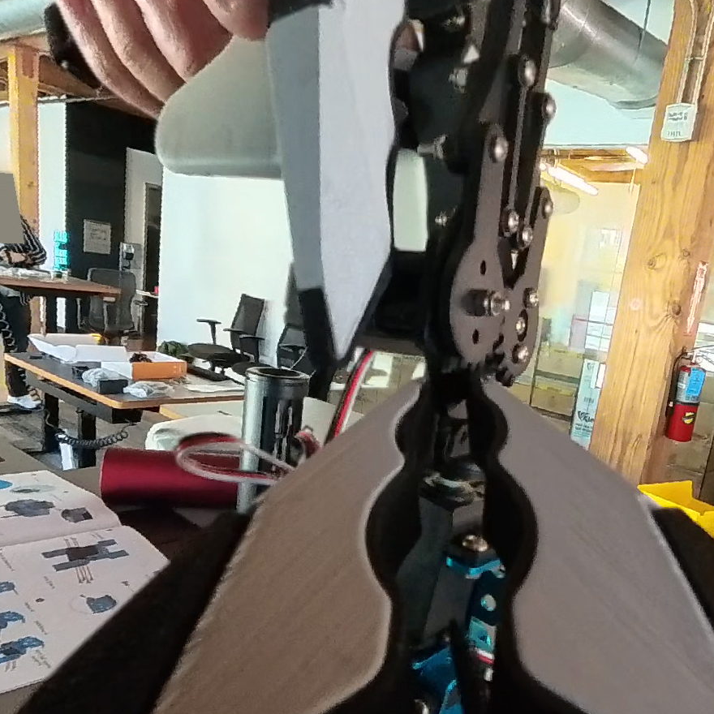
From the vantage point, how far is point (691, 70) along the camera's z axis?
8.258 feet

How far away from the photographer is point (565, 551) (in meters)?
0.081

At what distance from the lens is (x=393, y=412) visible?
0.118m

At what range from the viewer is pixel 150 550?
24.30 inches

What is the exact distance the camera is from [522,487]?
9.4 centimetres

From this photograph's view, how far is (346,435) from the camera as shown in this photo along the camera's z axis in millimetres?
113

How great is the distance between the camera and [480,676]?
14.9 centimetres

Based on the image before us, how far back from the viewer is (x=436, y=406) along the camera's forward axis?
0.462ft

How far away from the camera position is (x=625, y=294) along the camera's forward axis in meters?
2.687
